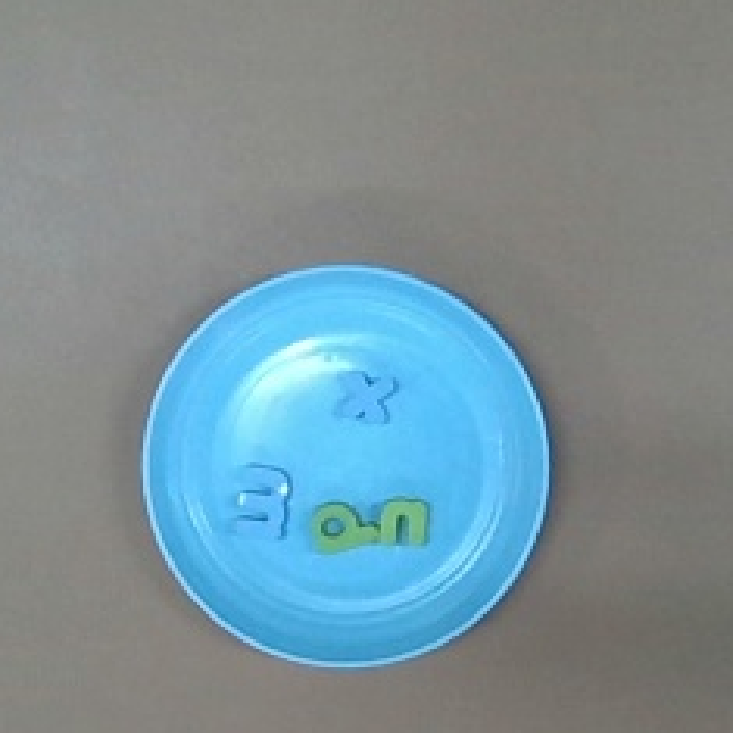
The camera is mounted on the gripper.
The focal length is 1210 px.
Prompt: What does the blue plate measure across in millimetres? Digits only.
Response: 202

